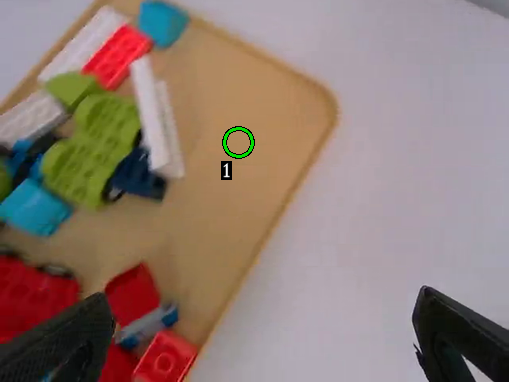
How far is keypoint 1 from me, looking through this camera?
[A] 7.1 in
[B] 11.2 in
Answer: [B] 11.2 in
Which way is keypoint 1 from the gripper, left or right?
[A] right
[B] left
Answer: [B] left
